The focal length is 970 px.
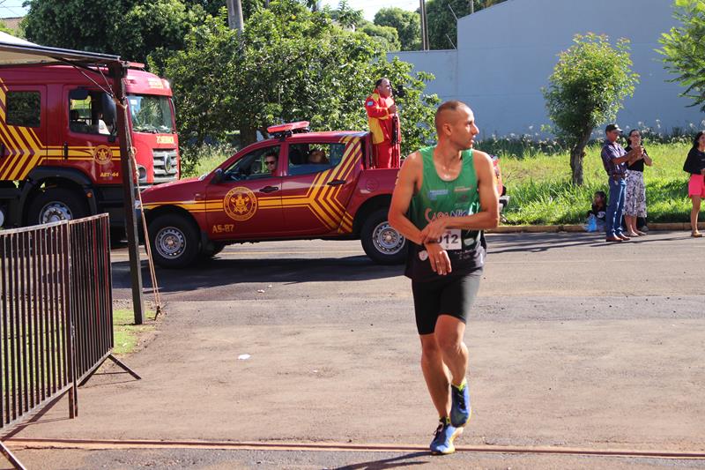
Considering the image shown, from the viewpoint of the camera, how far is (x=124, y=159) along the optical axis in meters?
9.52

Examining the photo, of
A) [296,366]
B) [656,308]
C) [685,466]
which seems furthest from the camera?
[656,308]

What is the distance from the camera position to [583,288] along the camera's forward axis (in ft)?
36.5

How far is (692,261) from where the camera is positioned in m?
13.0

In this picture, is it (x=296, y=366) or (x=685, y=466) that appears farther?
(x=296, y=366)

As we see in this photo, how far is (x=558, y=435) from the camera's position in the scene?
18.3 feet

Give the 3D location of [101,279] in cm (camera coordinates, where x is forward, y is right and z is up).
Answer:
(722, -187, -33)

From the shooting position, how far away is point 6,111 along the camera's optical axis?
56.5 ft

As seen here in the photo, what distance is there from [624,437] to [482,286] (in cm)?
612

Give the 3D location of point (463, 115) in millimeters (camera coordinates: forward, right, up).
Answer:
(5312, 613, 659)

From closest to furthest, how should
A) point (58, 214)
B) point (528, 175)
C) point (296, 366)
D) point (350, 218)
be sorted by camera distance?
point (296, 366)
point (350, 218)
point (58, 214)
point (528, 175)

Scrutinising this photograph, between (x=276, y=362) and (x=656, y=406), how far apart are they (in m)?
3.07

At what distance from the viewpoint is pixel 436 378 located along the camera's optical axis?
5.43 meters

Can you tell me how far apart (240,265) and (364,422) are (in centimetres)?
877

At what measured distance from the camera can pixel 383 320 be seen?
9.57 m

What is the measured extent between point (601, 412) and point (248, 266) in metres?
8.97

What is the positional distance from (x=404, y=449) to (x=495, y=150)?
94.9ft

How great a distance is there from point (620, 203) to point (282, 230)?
561 cm

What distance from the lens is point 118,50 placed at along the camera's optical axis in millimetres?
36000

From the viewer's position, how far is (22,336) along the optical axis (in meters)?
5.48

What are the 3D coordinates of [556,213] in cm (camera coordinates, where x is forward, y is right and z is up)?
(1880, 397, 41)

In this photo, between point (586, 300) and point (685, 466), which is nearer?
point (685, 466)
